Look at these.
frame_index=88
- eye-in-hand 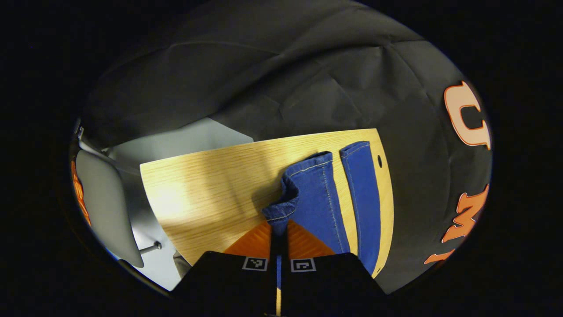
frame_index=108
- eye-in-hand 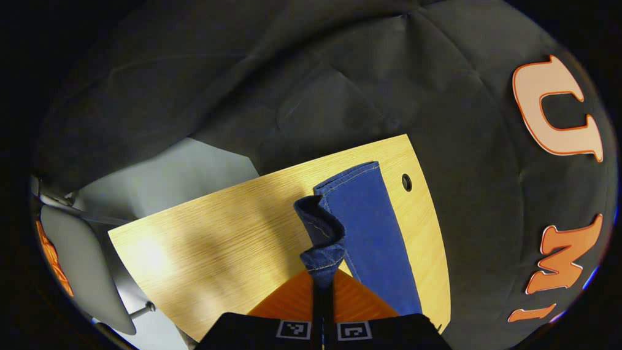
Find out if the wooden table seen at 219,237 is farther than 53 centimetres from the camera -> No.
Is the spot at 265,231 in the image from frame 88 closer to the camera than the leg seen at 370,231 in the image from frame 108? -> Yes.
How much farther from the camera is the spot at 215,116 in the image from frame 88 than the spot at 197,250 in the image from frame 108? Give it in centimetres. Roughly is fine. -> 70 centimetres.
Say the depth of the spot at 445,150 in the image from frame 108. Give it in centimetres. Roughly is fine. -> Around 53 centimetres.
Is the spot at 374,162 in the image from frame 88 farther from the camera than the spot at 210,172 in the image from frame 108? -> No.
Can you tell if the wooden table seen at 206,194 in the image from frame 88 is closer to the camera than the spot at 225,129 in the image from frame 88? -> Yes.
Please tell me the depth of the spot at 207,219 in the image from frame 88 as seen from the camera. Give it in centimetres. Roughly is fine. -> Around 12 centimetres.
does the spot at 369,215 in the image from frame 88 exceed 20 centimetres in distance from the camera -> Yes.
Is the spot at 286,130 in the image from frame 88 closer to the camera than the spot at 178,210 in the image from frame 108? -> No.
